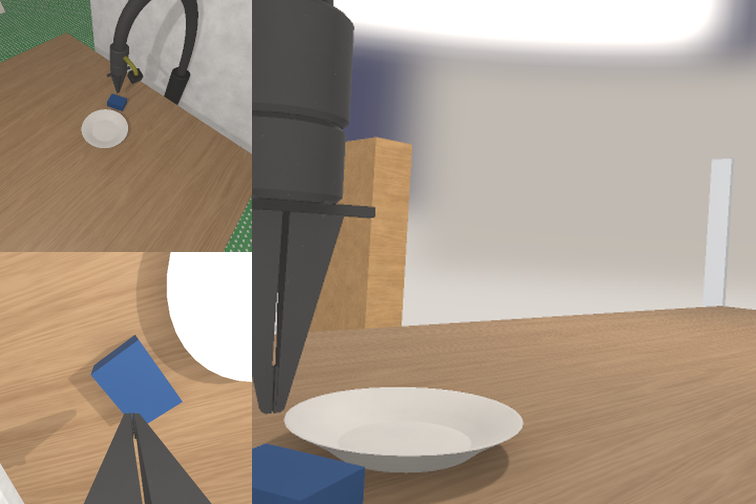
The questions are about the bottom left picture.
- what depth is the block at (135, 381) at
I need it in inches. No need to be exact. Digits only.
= 7
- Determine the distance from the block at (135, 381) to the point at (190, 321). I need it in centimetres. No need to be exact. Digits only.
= 7
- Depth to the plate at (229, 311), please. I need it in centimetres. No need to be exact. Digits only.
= 18
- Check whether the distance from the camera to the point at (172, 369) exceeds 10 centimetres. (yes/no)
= Yes.
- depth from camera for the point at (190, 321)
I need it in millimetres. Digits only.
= 173
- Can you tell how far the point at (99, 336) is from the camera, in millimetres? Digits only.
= 188
